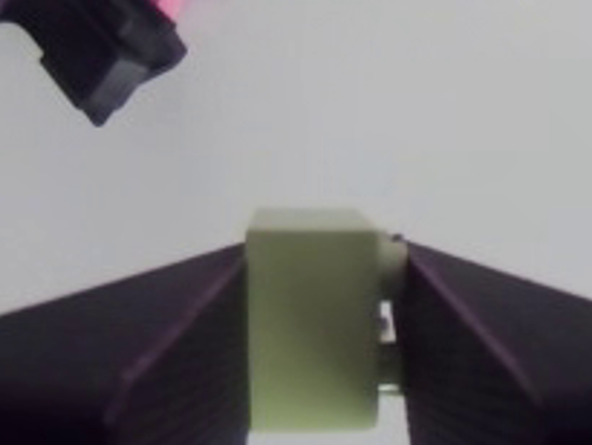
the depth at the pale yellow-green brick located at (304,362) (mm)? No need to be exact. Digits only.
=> 95
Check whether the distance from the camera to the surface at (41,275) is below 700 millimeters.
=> Yes.
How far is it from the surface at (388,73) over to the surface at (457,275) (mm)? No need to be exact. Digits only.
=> 221
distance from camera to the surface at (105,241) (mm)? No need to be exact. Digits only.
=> 302
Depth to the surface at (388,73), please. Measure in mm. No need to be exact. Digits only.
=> 287
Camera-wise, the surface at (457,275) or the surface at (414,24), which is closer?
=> surface at (457,275)
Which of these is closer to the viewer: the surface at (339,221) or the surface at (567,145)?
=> surface at (339,221)
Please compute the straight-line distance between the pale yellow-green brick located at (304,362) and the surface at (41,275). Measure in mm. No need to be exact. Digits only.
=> 244
